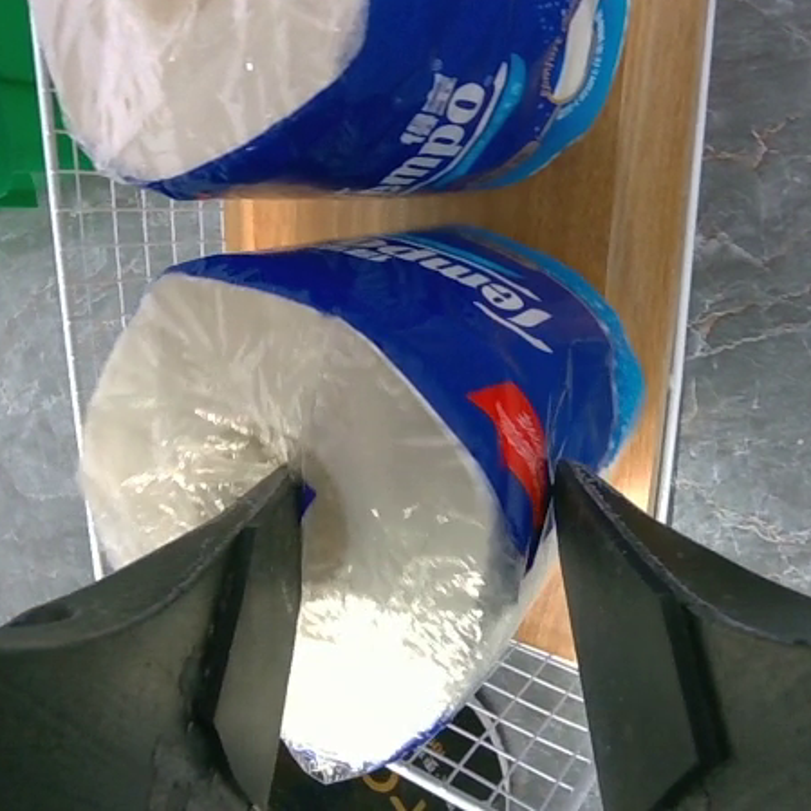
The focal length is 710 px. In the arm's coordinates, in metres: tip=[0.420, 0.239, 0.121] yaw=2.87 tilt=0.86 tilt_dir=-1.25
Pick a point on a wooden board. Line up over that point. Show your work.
Wooden board: at (609, 206)
Going straight down, the gripper lands at: (433, 477)
Gap right in the image ≈ 0.004 m
Gap up in the image ≈ 0.060 m
Image right, in the arm's axes = (cos(yaw), sin(yaw)) = (cos(2.87), sin(2.87)) = (-0.963, 0.268)
Image up, in the arm's axes = (-sin(yaw), cos(yaw)) = (-0.268, -0.963)
Move = gap right · image right + gap up · image up = 0.004 · (-0.963, 0.268) + 0.060 · (-0.268, -0.963) = (-0.020, -0.057) m
Goal = tip + move = (0.420, 0.239) + (-0.020, -0.057) = (0.400, 0.182) m
Distance to move = √((-0.020)² + (-0.057)²) = 0.060 m
Lined up already (within 0.02 m)? 0.060 ≥ 0.02, so no
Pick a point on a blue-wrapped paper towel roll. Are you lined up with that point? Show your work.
Blue-wrapped paper towel roll: at (423, 369)
Going straight down, the gripper lands at: (433, 477)
Gap right in the image ≈ 0.011 m
Gap up in the image ≈ 0.027 m
Image right, in the arm's axes = (cos(yaw), sin(yaw)) = (cos(2.87), sin(2.87)) = (-0.963, 0.268)
Image up, in the arm's axes = (-sin(yaw), cos(yaw)) = (-0.268, -0.963)
Move = gap right · image right + gap up · image up = 0.011 · (-0.963, 0.268) + 0.027 · (-0.268, -0.963) = (-0.018, -0.023) m
Goal = tip + move = (0.420, 0.239) + (-0.018, -0.023) = (0.402, 0.216) m
Distance to move = √((-0.018)² + (-0.023)²) = 0.029 m
Lined up (within 0.02 m)? 0.029 ≥ 0.02, so no
